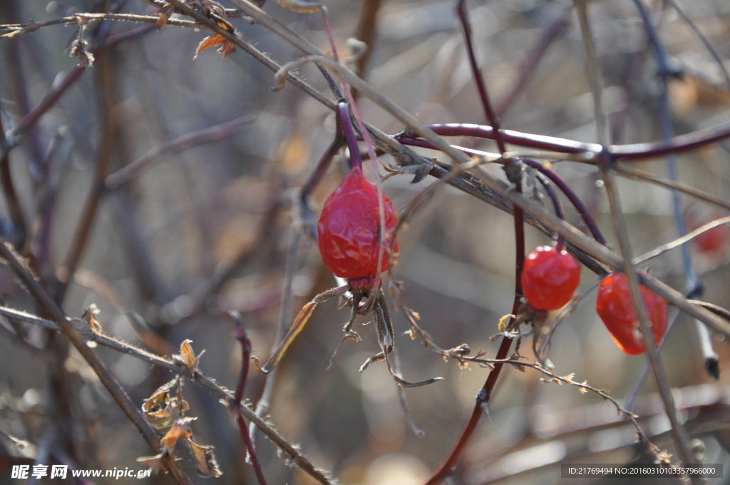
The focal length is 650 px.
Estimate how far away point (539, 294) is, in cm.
10.0
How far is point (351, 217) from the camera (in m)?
0.100
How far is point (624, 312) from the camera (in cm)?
10.1
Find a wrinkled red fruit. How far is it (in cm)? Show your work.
Pixel: (355, 230)
Endpoints: (355, 277), (356, 168)
Size in pixels = √((356 − 355)² + (277 − 168)²) = 109 px
Real size ≈ 1.7 cm
Depth = focal length × real size ÷ size in pixels = 650 × 1.7 ÷ 109 = 10.1 cm
